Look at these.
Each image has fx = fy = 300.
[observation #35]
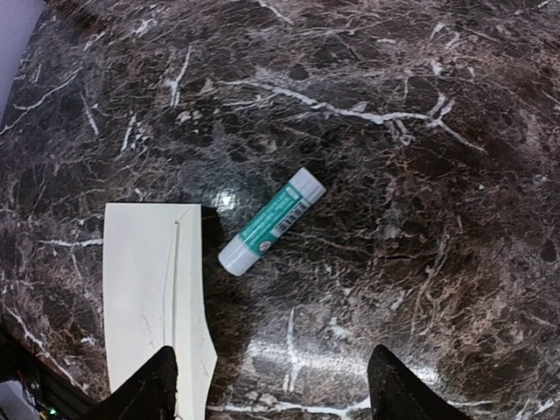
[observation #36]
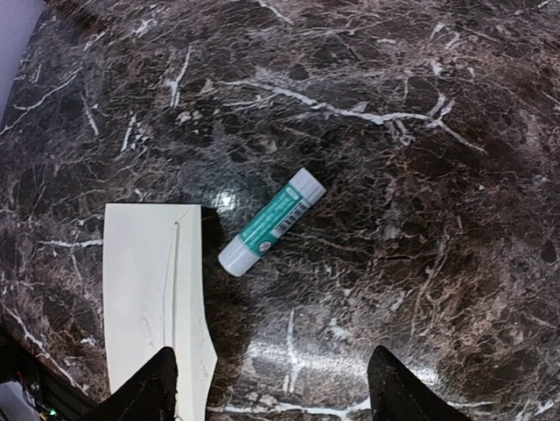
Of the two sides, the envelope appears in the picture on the left.
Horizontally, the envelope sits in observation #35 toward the left.
